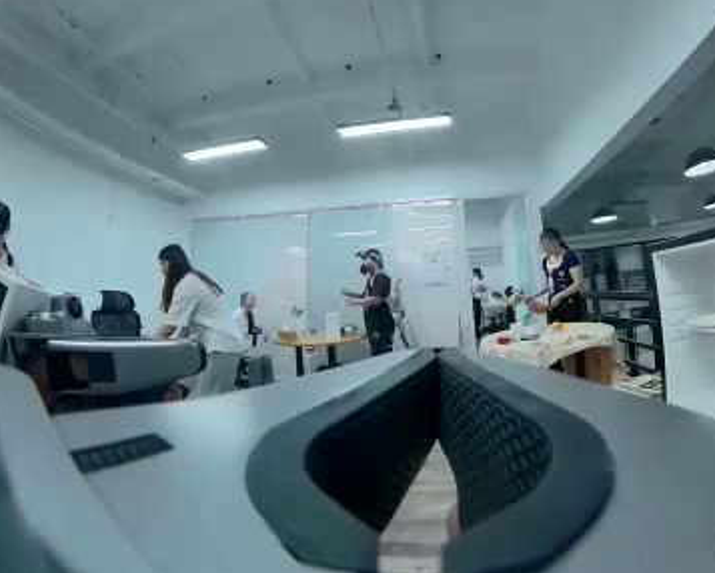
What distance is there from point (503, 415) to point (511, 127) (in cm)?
445.1

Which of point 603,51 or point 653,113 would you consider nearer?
point 653,113

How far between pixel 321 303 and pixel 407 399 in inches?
170.02

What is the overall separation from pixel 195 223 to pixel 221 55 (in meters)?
3.086

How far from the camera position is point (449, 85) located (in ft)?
9.923

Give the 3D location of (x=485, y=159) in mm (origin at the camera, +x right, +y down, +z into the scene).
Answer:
(1690, -1684, 3557)

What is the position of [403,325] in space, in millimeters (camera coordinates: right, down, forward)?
(548, 487, 3774)

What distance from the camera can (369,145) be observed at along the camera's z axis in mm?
4111

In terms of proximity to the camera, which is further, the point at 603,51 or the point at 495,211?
the point at 495,211

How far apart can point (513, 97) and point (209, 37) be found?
3811 mm

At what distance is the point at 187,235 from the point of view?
214.16 inches

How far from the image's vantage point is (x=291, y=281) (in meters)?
4.578

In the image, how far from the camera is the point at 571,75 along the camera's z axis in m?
1.828

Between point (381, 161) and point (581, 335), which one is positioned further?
point (381, 161)

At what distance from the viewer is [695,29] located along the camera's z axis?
0.465 m

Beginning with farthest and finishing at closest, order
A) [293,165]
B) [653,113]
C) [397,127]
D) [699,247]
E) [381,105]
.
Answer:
[293,165] > [381,105] > [397,127] > [653,113] > [699,247]

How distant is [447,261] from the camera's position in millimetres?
3797

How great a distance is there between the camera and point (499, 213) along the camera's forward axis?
409.9cm

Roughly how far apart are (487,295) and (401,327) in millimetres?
1552

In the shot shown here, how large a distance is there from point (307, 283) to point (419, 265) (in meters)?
1.616

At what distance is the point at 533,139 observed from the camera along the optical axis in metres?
3.289

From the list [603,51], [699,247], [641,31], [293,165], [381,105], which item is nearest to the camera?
[699,247]

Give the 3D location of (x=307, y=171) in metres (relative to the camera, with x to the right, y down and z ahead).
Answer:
(-0.820, -1.710, 4.494)
